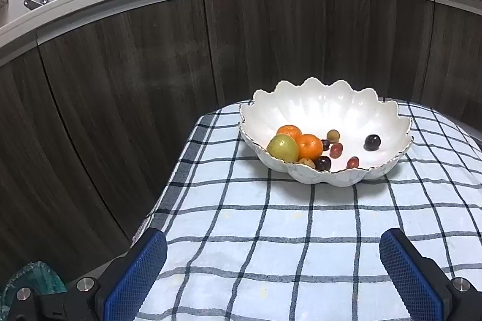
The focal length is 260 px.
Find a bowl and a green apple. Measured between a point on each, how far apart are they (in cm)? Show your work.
Bowl: pixel (327, 106), depth ~ 50.5 cm
Green apple: pixel (283, 148), depth ~ 35.3 cm
Difference in the image plane ~ 13.1 cm
Depth difference = 50.5 - 35.3 = 15.2 cm
Total distance = sqrt(difference in the image plane**2 + depth difference**2) = sqrt(13.1**2 + 15.2**2) = 20.1 cm
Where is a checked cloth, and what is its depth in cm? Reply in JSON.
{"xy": [297, 249], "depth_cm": 28.3}
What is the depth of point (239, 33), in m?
0.629
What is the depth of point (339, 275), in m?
0.250
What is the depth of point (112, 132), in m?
0.522
